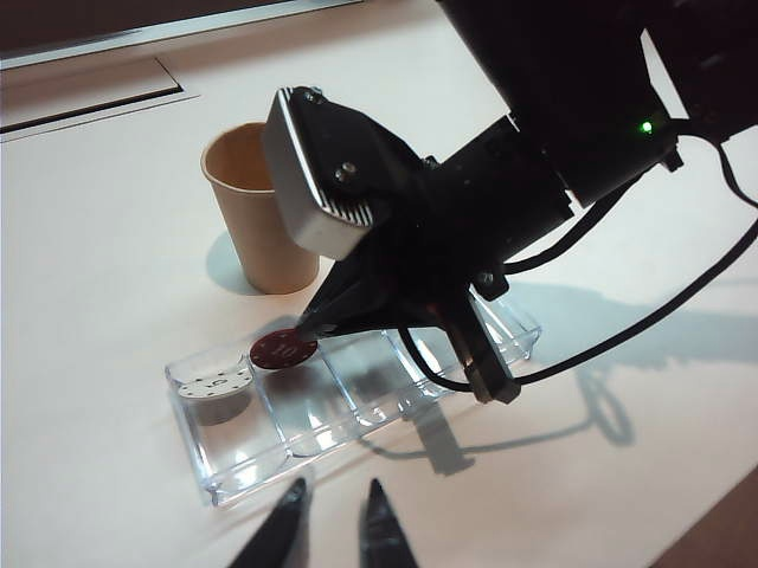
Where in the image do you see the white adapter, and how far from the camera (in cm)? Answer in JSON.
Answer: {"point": null, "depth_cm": null}
For this image, determine the depth of the tan paper cup. [cm] Answer in JSON.
Answer: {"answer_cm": 30.2}
